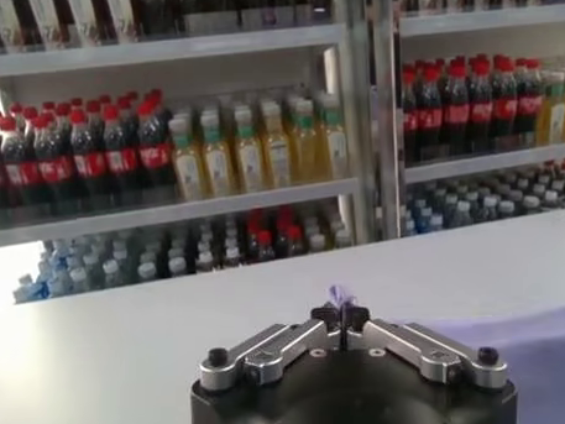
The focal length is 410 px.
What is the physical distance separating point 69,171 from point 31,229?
158 millimetres

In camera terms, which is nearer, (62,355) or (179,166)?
(62,355)

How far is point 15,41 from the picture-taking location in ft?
2.889

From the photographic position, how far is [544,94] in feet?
3.423

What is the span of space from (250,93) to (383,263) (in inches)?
35.38

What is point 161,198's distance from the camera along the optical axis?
0.991m

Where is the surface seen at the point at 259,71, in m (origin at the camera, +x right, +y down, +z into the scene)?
(-0.069, -0.428, 1.250)

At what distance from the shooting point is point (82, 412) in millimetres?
306

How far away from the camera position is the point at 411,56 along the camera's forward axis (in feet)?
4.191

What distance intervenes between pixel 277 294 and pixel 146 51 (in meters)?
0.700

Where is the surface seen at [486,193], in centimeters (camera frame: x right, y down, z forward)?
(62.1, -5.6, 119.4)

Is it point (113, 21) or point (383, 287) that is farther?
point (113, 21)

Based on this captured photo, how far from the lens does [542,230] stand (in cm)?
47.1

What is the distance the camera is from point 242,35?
0.898 metres

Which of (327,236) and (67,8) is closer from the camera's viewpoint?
(67,8)

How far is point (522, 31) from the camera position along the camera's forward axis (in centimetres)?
132.0

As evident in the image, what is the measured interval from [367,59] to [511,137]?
0.488 m

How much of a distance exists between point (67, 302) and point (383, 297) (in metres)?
0.337

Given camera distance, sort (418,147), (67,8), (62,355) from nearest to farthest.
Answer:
(62,355)
(67,8)
(418,147)

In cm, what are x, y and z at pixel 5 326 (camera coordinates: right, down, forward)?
(-27.8, 11.6, 42.9)

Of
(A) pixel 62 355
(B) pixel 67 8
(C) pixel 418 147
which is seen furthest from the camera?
(C) pixel 418 147

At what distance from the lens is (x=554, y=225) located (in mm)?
480

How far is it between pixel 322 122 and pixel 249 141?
0.186 meters
